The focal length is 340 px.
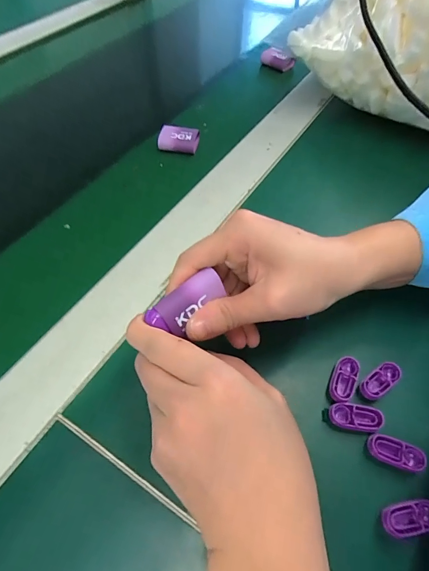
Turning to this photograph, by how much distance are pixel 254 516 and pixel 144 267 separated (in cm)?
20.3

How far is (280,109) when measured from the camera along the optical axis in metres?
0.42

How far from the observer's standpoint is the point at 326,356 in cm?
26.4

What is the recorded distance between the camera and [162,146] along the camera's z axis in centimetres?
39.2

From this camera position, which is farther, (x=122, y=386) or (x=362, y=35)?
(x=362, y=35)

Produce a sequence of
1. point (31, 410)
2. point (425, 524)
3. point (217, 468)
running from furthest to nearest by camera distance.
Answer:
point (31, 410) > point (425, 524) > point (217, 468)

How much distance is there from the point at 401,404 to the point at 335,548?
0.340 feet

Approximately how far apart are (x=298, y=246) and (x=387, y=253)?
6.1cm

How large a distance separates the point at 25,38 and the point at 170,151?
16.09 inches

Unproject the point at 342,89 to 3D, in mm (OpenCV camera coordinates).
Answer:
(149, -227, 394)

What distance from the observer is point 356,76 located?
37.0 centimetres

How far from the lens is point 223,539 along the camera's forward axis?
0.15 metres

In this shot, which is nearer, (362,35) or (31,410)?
(31,410)

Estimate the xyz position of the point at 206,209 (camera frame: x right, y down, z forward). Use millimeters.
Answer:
(-8, -77, 347)

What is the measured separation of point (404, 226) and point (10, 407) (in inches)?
11.51

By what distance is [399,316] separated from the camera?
11.14 inches

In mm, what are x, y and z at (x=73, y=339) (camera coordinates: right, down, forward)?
(-106, 40, 257)

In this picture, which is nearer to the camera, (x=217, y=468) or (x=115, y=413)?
(x=217, y=468)

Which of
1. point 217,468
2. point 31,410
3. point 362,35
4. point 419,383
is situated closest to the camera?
point 217,468

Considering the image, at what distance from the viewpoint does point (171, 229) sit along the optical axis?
0.32 metres

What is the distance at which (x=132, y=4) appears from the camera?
0.61m

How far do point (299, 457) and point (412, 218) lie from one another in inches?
7.12

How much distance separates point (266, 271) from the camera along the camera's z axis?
19.8 centimetres
